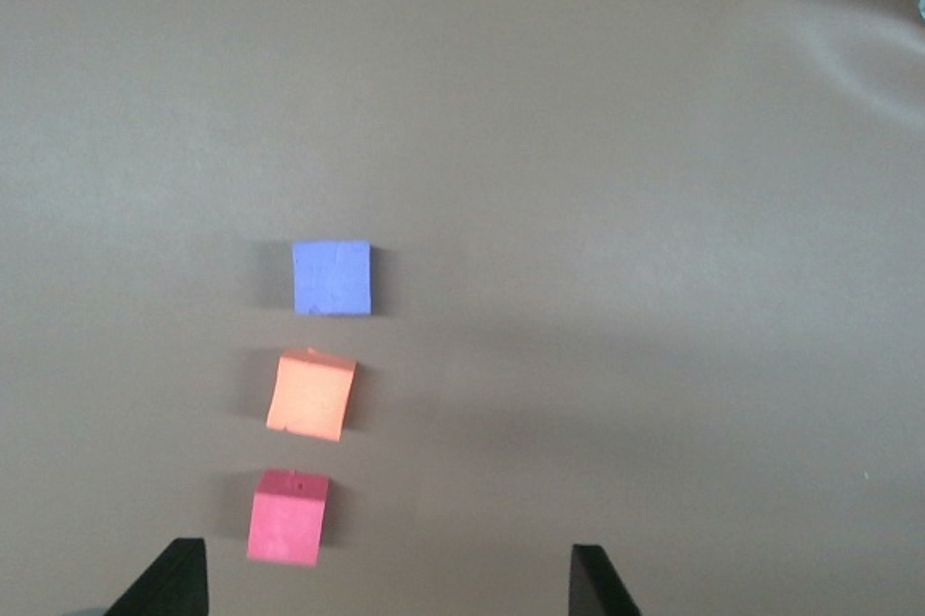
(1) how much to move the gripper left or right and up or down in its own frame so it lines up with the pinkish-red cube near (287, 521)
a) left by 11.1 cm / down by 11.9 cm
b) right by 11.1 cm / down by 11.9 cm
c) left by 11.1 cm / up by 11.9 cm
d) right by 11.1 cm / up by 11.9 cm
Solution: a
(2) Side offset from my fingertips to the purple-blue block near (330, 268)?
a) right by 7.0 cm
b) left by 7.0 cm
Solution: b
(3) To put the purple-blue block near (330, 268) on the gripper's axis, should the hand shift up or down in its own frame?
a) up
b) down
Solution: a
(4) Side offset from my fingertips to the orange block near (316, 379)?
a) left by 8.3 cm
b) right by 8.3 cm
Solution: a
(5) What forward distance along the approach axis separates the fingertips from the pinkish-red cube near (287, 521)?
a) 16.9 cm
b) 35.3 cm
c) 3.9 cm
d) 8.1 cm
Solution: b
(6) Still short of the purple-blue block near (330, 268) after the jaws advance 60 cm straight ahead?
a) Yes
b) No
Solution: b
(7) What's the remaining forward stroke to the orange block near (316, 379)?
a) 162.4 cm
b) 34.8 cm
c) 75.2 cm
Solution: b
